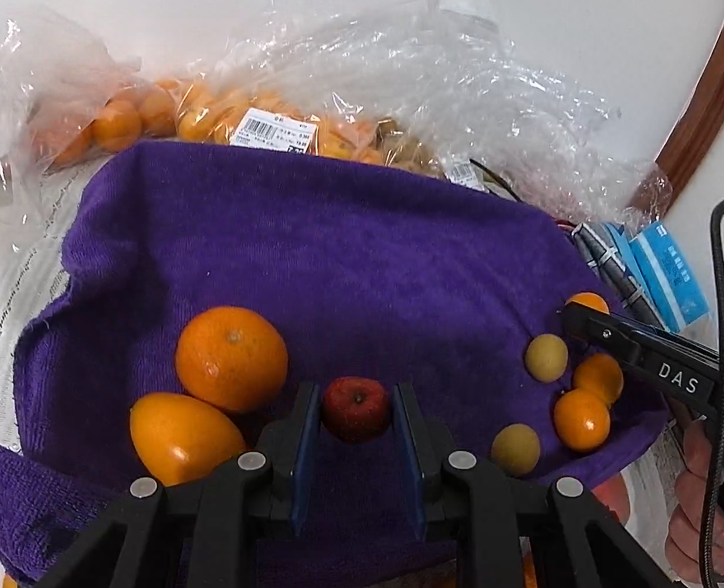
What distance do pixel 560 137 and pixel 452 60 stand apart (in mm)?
169

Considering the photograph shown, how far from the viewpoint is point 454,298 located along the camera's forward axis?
0.707ft

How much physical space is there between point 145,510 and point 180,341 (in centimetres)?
6.7

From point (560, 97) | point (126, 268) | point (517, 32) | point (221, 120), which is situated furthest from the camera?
point (560, 97)

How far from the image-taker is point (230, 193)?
19.1 cm

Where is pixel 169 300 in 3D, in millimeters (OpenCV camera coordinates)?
(-86, 3, 145)

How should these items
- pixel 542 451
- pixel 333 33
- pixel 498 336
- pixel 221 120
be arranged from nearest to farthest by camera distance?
pixel 542 451, pixel 498 336, pixel 221 120, pixel 333 33

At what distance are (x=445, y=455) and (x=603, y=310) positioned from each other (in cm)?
17.2

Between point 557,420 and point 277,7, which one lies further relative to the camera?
point 277,7

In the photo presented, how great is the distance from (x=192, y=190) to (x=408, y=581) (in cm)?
21.6

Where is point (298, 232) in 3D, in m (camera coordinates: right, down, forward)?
(-0.037, -0.036, 0.206)

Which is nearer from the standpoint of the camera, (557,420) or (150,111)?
(557,420)

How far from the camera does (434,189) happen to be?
245 millimetres

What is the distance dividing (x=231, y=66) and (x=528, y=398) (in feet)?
1.08

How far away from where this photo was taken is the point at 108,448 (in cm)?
8.7

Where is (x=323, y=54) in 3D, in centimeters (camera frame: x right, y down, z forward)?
(-3.3, -21.4, 26.7)

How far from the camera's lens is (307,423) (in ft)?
0.31

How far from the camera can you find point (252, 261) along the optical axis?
0.18 m

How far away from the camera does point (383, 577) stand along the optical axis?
92mm

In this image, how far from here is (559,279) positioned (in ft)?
0.86

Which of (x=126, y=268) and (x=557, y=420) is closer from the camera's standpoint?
(x=126, y=268)

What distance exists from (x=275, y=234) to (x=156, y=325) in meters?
0.09

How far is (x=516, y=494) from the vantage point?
6.8 centimetres
